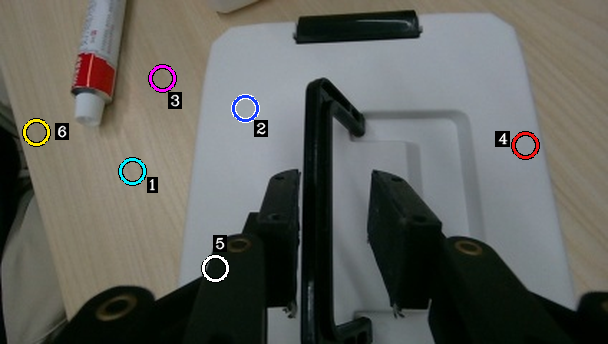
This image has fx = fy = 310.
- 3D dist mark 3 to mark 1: 7 cm.
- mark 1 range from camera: 19 cm.
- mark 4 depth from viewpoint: 15 cm.
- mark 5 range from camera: 6 cm.
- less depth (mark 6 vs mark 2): Mark 2.
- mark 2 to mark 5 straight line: 12 cm.
